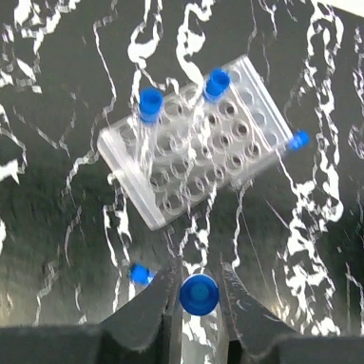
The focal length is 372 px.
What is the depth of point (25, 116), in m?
0.267
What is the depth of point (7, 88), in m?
0.264
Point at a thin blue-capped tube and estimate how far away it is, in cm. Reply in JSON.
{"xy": [198, 294], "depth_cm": 12.3}
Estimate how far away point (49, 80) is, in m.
0.274
